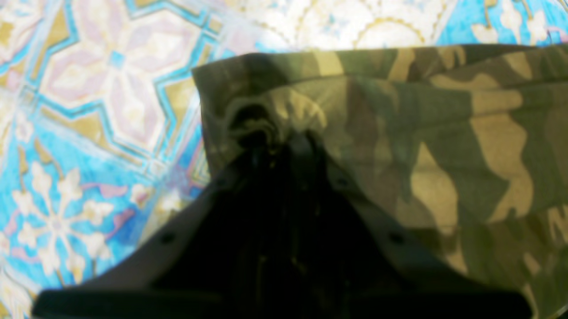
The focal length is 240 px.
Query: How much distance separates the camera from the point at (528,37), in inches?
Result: The point at (528,37) sits 7.0 in from the camera.
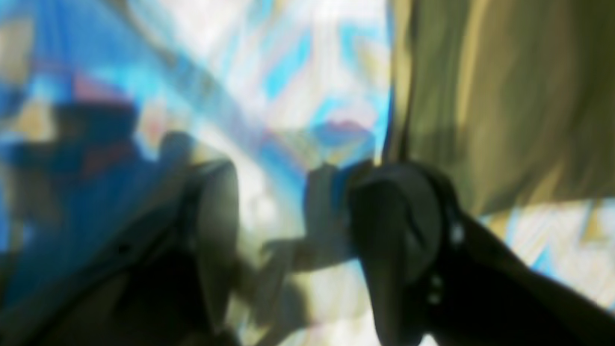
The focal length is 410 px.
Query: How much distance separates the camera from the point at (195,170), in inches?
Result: The point at (195,170) sits 4.0 in from the camera.
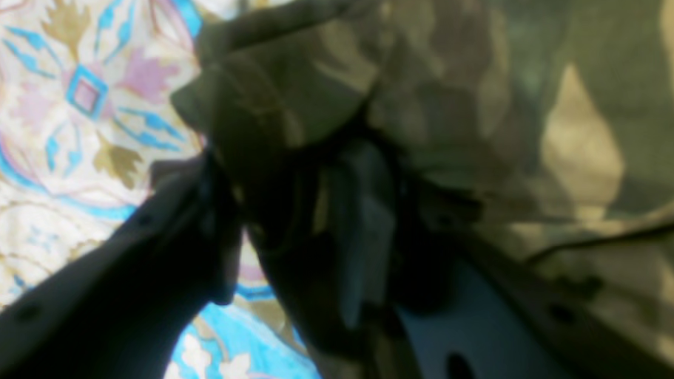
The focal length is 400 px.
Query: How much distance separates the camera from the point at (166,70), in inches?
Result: The point at (166,70) sits 4.2 in from the camera.
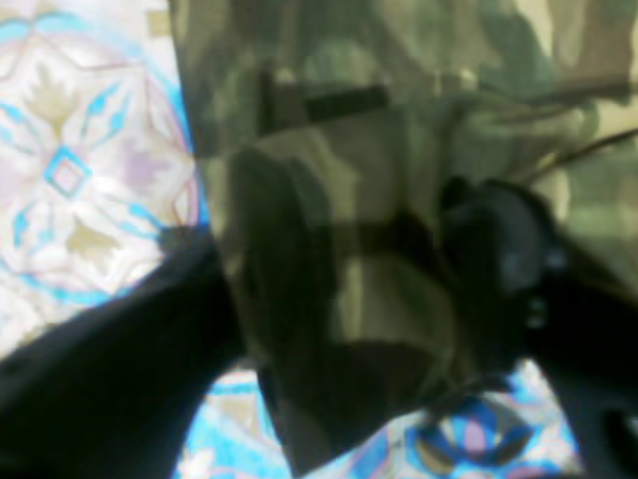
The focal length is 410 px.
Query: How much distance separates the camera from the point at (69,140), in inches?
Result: The point at (69,140) sits 4.8 in from the camera.
